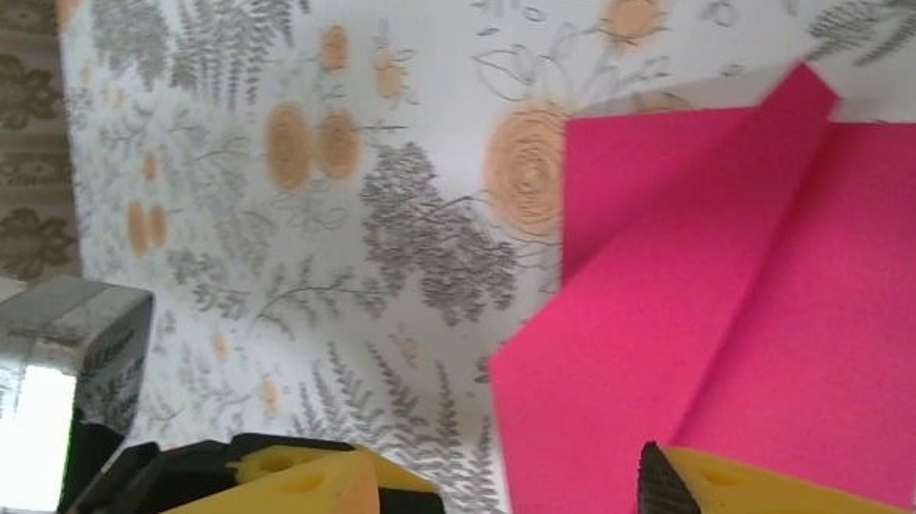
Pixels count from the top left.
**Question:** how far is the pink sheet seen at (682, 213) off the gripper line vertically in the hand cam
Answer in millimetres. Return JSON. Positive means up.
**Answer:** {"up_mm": 13}

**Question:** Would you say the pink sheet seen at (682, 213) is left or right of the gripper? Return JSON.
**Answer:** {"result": "right"}

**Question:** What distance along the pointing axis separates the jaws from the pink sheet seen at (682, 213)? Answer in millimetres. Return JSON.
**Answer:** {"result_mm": 73}

